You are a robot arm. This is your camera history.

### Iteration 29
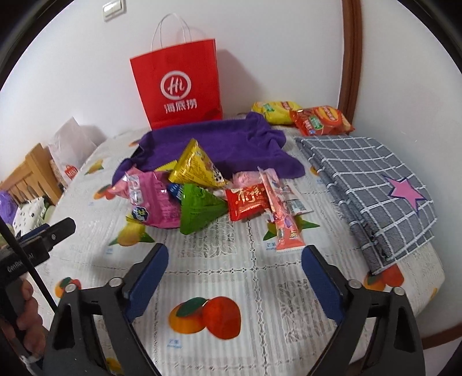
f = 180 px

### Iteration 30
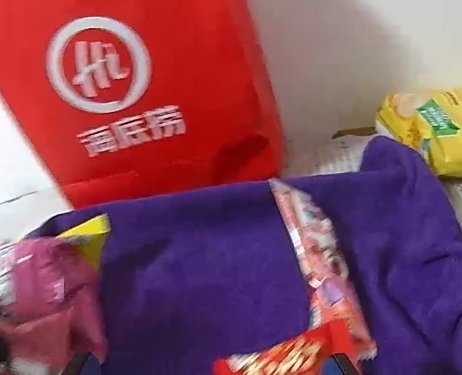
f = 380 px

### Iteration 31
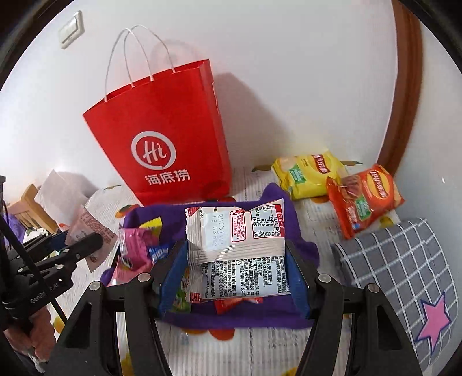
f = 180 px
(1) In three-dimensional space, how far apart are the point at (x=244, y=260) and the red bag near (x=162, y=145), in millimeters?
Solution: Roughly 244 millimetres.
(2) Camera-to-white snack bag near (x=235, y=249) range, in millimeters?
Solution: I'd say 104 millimetres.
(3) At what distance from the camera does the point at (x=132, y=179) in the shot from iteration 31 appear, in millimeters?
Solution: 330 millimetres from the camera.
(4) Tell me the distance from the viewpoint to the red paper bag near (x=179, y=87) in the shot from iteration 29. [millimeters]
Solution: Maybe 395 millimetres.
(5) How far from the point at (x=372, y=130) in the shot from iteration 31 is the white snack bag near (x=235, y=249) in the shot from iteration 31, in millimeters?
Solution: Around 512 millimetres.
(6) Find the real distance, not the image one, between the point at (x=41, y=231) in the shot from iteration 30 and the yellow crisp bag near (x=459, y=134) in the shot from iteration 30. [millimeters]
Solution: Around 375 millimetres, point to point.
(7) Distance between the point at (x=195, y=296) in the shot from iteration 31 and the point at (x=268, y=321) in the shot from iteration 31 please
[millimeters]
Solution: Roughly 141 millimetres.
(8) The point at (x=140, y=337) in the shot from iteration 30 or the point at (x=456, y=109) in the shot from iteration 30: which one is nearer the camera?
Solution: The point at (x=140, y=337) in the shot from iteration 30 sits closer.
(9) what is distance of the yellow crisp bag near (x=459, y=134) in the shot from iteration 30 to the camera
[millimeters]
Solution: It's about 269 millimetres away.
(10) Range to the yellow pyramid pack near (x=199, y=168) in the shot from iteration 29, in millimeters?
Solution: 250 millimetres or so.
